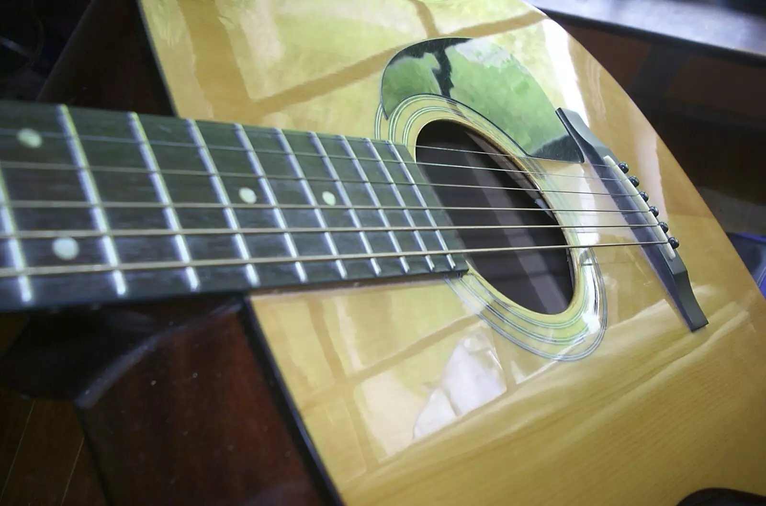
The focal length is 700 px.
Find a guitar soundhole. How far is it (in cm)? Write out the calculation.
Location: (501, 209)
Endpoints: (432, 122), (564, 309)
Size in the image = √((564 - 432)² + (309 - 122)²) = 229 px
True size ≈ 9.6 cm
Distance from the camera = focal length × true size / size in the image = 700 × 9.6 / 229 = 29.3 cm
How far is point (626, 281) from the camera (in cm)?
29.9
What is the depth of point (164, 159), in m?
0.185
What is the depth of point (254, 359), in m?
0.186
